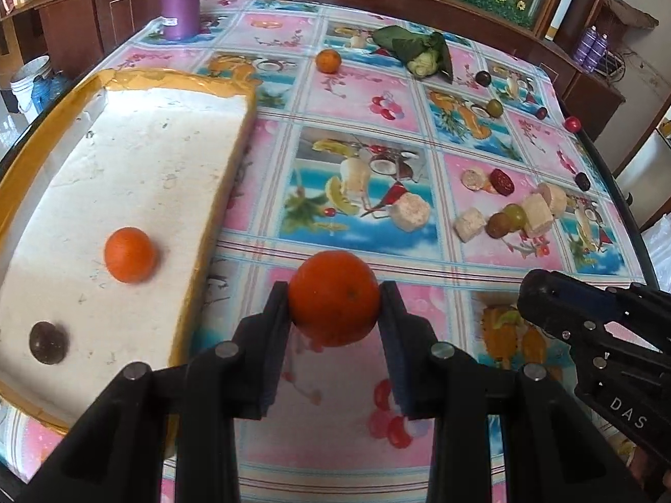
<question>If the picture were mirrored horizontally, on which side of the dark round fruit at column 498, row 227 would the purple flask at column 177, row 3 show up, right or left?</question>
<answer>right</answer>
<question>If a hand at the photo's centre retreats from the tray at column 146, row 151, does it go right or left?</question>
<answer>right</answer>
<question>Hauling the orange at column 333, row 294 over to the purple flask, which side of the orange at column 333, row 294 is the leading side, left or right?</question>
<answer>left</answer>
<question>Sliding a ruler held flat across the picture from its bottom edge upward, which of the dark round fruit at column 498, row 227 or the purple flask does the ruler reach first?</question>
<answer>the dark round fruit</answer>
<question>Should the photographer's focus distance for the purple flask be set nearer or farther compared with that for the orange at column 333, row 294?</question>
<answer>farther</answer>
